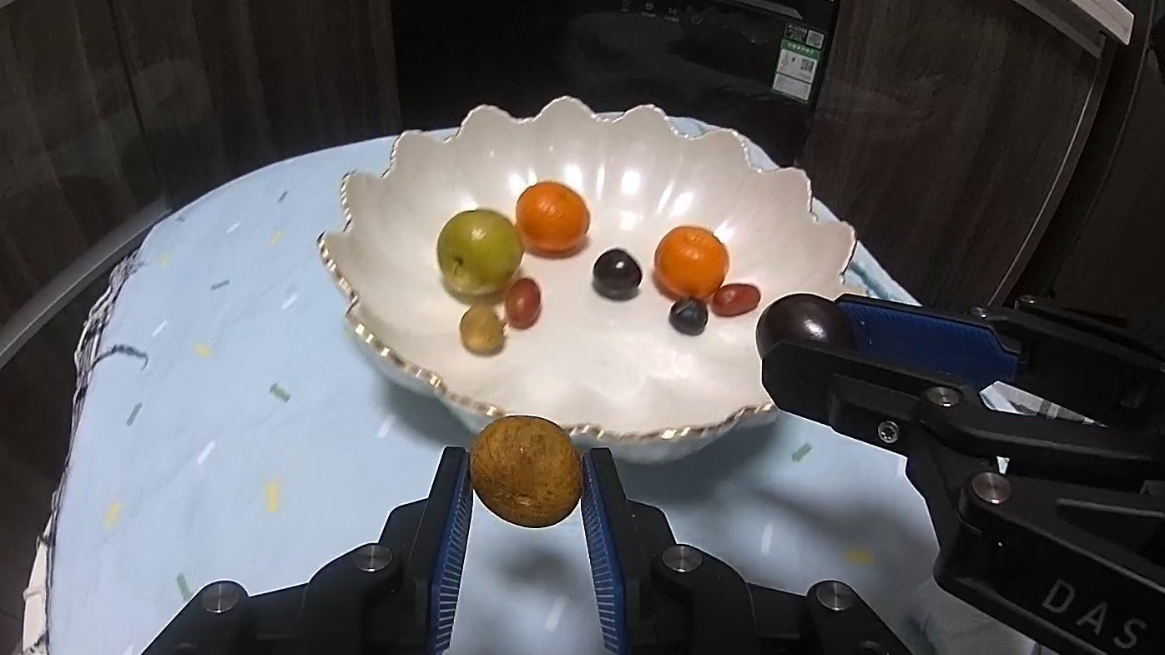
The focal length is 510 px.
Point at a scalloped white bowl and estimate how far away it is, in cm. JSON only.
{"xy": [603, 369], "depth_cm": 25.5}
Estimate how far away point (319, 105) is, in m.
0.66
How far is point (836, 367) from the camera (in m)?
0.10
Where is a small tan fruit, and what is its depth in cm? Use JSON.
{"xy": [524, 459], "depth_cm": 10.8}
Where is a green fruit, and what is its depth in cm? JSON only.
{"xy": [478, 249], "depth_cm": 26.4}
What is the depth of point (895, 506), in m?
0.19
